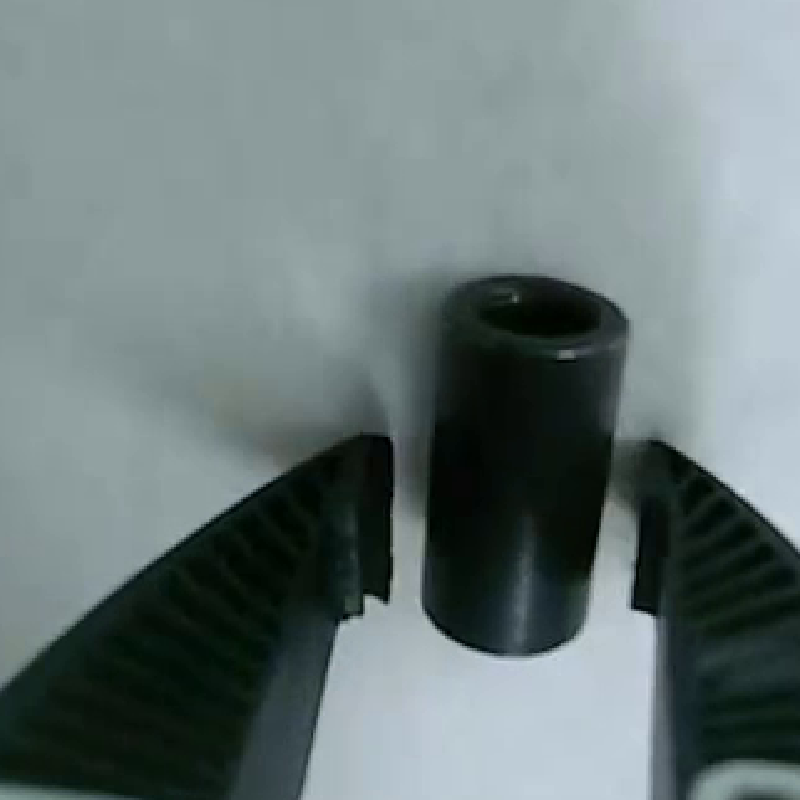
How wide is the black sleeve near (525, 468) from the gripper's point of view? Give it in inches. The physical width of the black sleeve near (525, 468) comes out to 0.8 in.
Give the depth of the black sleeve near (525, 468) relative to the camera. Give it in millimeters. Measured from the camera, the black sleeve near (525, 468) is 122 mm away.
